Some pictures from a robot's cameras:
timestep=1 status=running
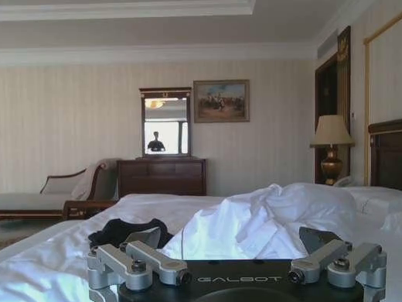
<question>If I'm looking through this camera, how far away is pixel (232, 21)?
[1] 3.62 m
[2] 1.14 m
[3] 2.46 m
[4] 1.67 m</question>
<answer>[1]</answer>
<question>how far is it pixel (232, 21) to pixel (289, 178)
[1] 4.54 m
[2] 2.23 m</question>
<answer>[2]</answer>
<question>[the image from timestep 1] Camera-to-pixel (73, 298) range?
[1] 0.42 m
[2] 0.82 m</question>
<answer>[2]</answer>
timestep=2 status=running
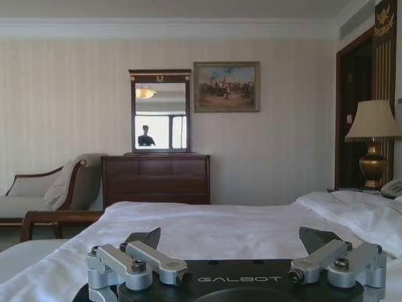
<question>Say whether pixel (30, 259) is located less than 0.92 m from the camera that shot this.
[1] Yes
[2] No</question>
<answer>[2]</answer>
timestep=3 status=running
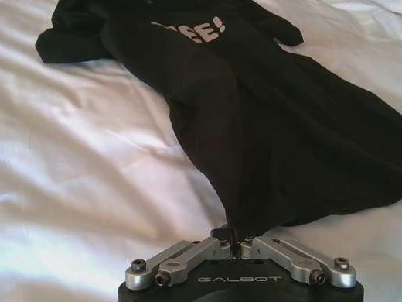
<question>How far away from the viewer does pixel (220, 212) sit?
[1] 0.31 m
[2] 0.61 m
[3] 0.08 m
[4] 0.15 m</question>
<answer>[1]</answer>
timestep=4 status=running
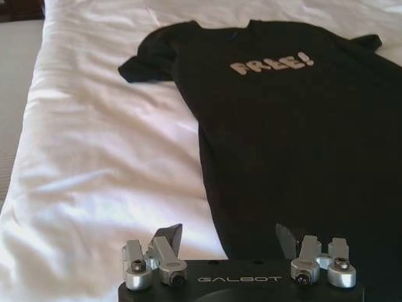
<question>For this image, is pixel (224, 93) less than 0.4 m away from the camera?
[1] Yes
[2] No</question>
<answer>[2]</answer>
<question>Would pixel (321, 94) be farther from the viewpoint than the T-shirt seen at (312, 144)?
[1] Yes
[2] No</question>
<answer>[1]</answer>
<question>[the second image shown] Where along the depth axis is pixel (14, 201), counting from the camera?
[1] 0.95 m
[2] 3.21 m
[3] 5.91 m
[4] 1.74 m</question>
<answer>[2]</answer>
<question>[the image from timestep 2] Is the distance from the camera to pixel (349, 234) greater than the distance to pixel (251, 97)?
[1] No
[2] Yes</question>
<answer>[1]</answer>
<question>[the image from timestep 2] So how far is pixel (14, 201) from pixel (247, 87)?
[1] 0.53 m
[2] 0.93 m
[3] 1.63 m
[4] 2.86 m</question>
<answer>[4]</answer>
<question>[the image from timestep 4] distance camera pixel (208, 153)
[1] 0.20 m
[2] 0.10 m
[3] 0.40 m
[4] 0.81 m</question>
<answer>[3]</answer>
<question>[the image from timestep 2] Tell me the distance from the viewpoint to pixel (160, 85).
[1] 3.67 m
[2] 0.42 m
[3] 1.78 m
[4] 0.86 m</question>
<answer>[1]</answer>
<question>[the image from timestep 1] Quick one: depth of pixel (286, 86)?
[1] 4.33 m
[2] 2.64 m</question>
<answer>[1]</answer>
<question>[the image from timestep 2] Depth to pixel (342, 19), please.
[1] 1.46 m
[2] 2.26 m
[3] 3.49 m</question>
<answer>[3]</answer>
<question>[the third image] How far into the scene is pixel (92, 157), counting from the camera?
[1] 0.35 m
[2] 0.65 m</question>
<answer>[1]</answer>
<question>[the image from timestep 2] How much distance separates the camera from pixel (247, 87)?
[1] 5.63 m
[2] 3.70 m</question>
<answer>[2]</answer>
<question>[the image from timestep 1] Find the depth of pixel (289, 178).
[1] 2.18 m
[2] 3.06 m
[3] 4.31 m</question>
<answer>[3]</answer>
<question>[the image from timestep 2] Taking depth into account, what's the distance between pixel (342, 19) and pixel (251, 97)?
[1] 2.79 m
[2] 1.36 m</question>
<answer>[2]</answer>
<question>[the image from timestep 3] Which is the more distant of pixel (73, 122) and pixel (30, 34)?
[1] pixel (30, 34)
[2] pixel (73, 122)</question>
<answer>[1]</answer>
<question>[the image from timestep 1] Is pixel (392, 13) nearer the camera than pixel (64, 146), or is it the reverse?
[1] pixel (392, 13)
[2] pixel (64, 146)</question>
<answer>[1]</answer>
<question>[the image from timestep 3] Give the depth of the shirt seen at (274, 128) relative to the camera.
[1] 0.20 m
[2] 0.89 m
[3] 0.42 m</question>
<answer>[3]</answer>
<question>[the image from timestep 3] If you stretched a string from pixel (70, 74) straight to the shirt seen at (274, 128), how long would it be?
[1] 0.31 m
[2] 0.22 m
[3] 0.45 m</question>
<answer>[1]</answer>
